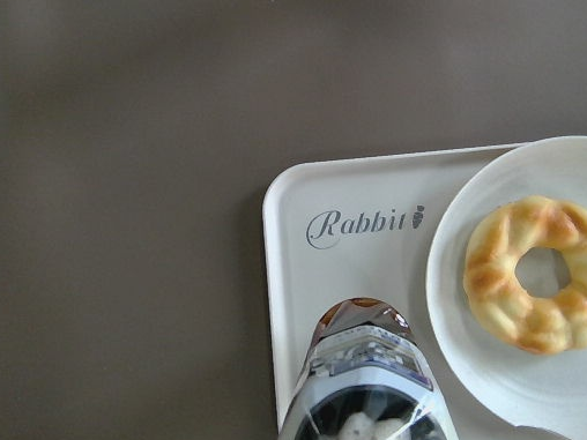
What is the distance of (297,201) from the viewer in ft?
1.30

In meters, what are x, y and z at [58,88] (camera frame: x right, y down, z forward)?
(-0.184, -0.104, 0.427)

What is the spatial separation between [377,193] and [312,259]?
0.07 meters

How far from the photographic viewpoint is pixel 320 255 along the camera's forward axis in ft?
1.29

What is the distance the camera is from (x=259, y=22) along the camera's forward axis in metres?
0.41

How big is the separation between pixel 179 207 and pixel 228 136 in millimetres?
65

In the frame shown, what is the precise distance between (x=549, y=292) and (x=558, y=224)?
52mm

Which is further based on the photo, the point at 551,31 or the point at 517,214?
the point at 551,31

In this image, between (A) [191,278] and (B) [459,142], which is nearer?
(B) [459,142]

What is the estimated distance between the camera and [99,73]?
0.42 meters

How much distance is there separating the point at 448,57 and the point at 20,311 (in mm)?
378

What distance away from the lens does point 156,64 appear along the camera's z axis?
41.6cm

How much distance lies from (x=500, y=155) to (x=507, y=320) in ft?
0.38

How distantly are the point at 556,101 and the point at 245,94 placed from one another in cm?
22.8

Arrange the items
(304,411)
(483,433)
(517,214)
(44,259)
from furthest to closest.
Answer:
(44,259), (483,433), (517,214), (304,411)

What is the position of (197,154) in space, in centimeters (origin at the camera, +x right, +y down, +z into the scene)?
(-7.3, -5.0, 41.0)

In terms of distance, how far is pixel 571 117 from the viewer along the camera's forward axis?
1.211 feet

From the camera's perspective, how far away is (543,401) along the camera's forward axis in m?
0.36

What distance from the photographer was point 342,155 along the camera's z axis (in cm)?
39.3

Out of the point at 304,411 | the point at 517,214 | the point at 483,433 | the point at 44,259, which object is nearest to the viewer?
the point at 304,411

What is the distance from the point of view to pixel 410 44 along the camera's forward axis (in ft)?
1.27

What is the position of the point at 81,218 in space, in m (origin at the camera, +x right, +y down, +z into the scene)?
(-0.162, -0.001, 0.421)
